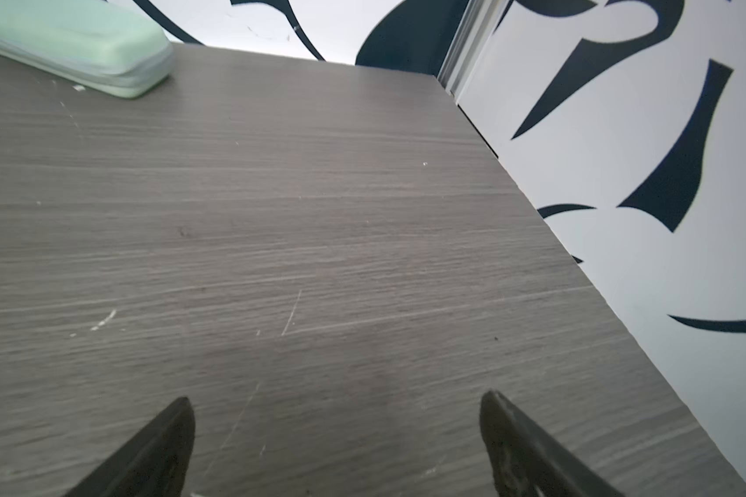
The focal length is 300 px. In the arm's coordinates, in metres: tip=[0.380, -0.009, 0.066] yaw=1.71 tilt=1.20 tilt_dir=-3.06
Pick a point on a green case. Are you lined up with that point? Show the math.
Green case: at (60, 35)
Going straight down, the gripper lands at: (332, 437)
Error right in the picture ≈ -0.226 m
Error up in the picture ≈ 0.228 m
Picture right, in the arm's axes = (cos(yaw), sin(yaw)) = (cos(1.71), sin(1.71)) = (-0.139, 0.990)
Picture up, in the arm's axes = (-sin(yaw), cos(yaw)) = (-0.990, -0.139)
Move = error right · picture right + error up · picture up = -0.226 · (-0.139, 0.990) + 0.228 · (-0.990, -0.139) = (-0.194, -0.255) m
Goal = tip + move = (0.380, -0.009) + (-0.194, -0.255) = (0.186, -0.264) m
Distance to move = √((-0.194)² + (-0.255)²) = 0.320 m
Lined up (within 0.02 m)? 0.320 ≥ 0.02, so no
